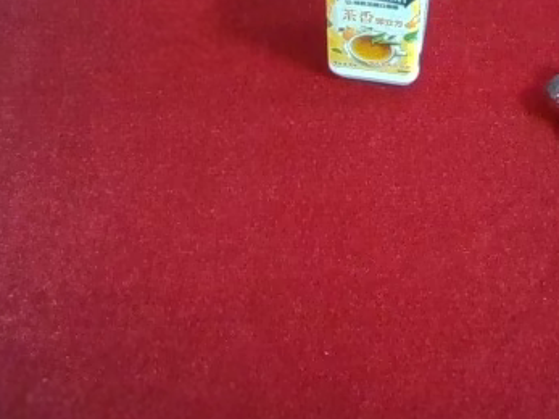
distance from camera to the surface at x=327, y=268, in cm?
The surface at x=327, y=268 appears at a camera distance of 40.2cm.
Give the depth of the surface at x=554, y=336 relative to the camera. Use cm.
The depth of the surface at x=554, y=336 is 38.2cm.
Find the depth of the surface at x=277, y=395. Use cm.
The surface at x=277, y=395 has a depth from the camera of 37.7cm.
I'm trying to figure out if the surface at x=190, y=92 or the surface at x=537, y=331 is closer to the camera. Which?
From the camera's viewpoint, the closer of the surface at x=190, y=92 and the surface at x=537, y=331 is the surface at x=537, y=331.
Report the depth value at the surface at x=234, y=195. Use cm.
The surface at x=234, y=195 appears at a camera distance of 42.1cm.
Depth reading at the surface at x=472, y=182, in cm?
Relative to the camera, the surface at x=472, y=182 sits at a depth of 41.8cm.
Estimate, in the real 3D scene, the distance from the surface at x=190, y=92 to the surface at x=234, y=195. Use cm.
The distance of the surface at x=190, y=92 from the surface at x=234, y=195 is about 5.9cm.
